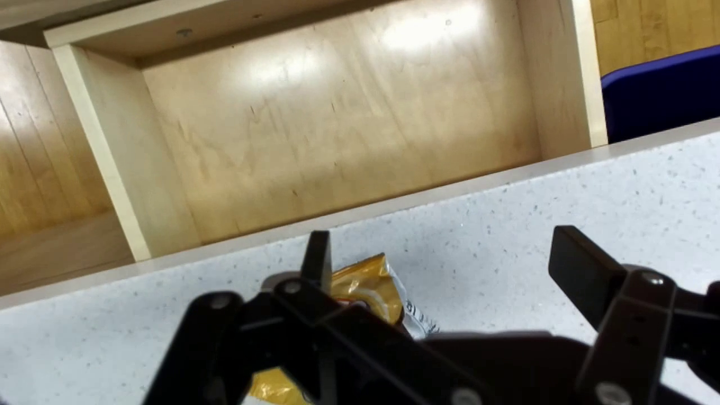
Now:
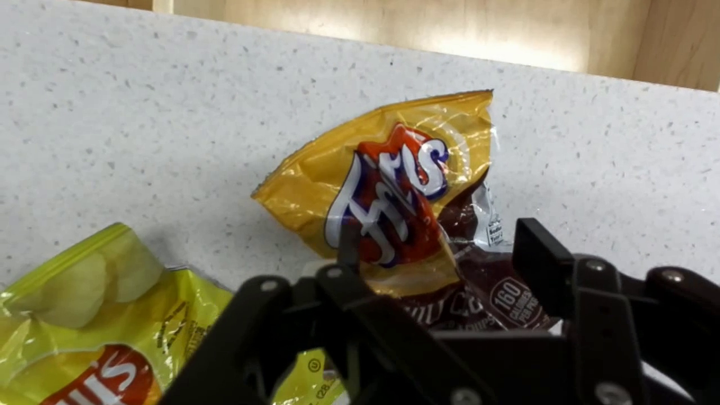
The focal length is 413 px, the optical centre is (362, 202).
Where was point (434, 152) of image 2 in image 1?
hidden
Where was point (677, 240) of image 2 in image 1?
hidden
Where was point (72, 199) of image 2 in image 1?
out of view
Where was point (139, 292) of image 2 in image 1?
out of view
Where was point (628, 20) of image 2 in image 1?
[512, 59]
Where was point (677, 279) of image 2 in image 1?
on the gripper
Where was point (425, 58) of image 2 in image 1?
hidden
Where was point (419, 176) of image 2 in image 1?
hidden
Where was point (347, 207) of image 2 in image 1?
hidden
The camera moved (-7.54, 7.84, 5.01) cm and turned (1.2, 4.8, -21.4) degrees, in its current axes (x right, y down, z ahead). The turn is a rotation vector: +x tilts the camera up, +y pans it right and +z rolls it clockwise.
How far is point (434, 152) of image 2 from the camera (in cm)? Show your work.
In image 1: hidden, so can't triangulate
Estimated depth ≈ 17.9 cm
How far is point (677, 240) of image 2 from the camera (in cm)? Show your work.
In image 1: hidden, so can't triangulate
Estimated depth ≈ 21.1 cm
